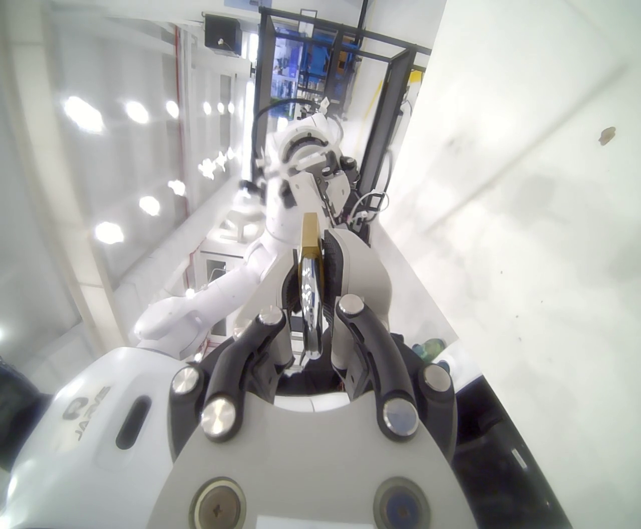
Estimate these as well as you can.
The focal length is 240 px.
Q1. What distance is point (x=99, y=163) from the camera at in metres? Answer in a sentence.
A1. The distance from the camera to point (x=99, y=163) is 3.39 metres.

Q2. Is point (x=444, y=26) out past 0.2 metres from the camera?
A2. yes

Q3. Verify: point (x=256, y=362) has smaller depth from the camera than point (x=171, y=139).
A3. yes

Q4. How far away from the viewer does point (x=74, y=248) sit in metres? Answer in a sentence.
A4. The camera is separated from point (x=74, y=248) by 3.21 metres.

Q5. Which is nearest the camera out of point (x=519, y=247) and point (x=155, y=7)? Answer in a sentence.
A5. In the comparison between point (x=519, y=247) and point (x=155, y=7), the closer to the camera is point (x=519, y=247).

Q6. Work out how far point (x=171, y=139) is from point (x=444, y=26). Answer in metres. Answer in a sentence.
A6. distance from point (x=171, y=139) to point (x=444, y=26) is roughly 5.41 metres

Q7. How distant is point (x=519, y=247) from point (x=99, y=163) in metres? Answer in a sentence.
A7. In the real scene, point (x=99, y=163) and point (x=519, y=247) are separated by 4.80 metres, point to point.

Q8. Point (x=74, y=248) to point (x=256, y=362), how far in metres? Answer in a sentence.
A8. Between point (x=74, y=248) and point (x=256, y=362), the distance is 4.55 metres.

